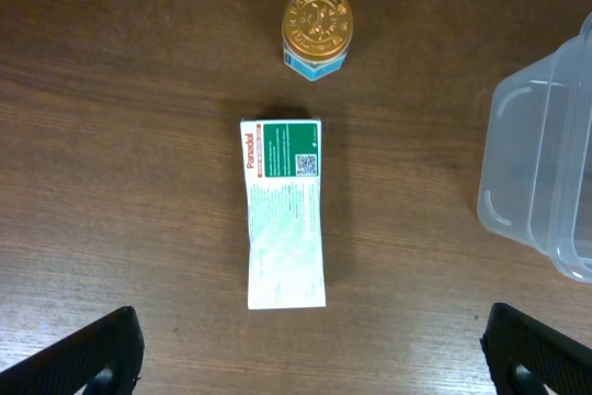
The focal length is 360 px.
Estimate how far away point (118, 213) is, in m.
0.248
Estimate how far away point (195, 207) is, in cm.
25.1
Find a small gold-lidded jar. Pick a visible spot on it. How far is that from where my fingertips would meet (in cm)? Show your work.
Where the fingertips would meet: at (313, 324), depth ≈ 9.5 cm
Small gold-lidded jar: at (317, 25), depth ≈ 19.9 cm
Forward = object depth − fingertip depth = 19.9 − 9.5 = 10.4 cm
Right of the fingertips ≈ 0.1 cm
Down from the fingertips ≈ -13.0 cm
Straight-line distance = √(forward² + right² + down²) = √(10.4² + 0.1² + (-13.0)²) = 16.6 cm
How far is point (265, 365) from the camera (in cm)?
26.2
